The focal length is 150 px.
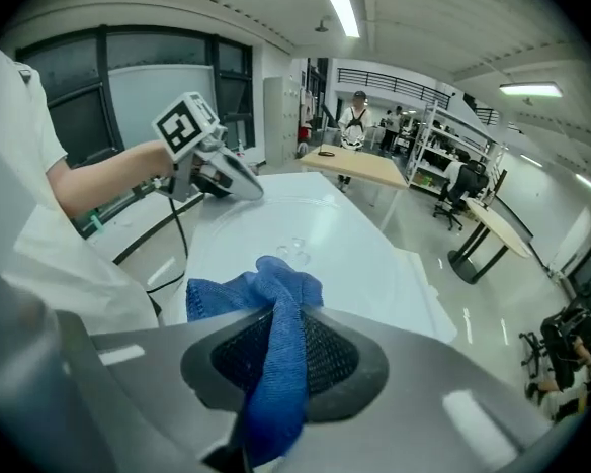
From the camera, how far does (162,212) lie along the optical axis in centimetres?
158.4

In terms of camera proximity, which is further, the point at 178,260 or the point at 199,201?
the point at 199,201

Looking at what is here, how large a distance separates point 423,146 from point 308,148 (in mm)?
2924

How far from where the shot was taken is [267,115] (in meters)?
2.43

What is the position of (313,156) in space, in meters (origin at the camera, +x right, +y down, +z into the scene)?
(0.177, -0.790, 1.380)

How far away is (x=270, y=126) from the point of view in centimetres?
256.7

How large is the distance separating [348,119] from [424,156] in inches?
87.79

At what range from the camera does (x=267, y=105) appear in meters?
2.29

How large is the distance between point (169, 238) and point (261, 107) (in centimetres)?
277.7

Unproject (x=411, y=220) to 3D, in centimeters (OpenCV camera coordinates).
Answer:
(173.0, -22.3, 195.6)

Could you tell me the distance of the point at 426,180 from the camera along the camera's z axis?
2588 mm

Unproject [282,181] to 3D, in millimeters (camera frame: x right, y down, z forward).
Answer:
(-31, -136, 358)

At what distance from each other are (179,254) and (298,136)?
370.1 centimetres

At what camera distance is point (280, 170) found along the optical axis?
9.586 feet

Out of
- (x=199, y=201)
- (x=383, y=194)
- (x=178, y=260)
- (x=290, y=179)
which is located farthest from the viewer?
(x=383, y=194)

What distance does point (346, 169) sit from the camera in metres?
1.19

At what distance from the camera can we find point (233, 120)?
2182mm

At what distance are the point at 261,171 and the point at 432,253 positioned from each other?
10.215ft

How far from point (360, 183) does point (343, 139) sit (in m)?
1.13

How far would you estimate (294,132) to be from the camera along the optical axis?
3.08 m

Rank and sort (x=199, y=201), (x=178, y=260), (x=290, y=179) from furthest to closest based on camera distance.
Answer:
1. (x=199, y=201)
2. (x=178, y=260)
3. (x=290, y=179)

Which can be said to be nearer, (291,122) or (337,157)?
(337,157)
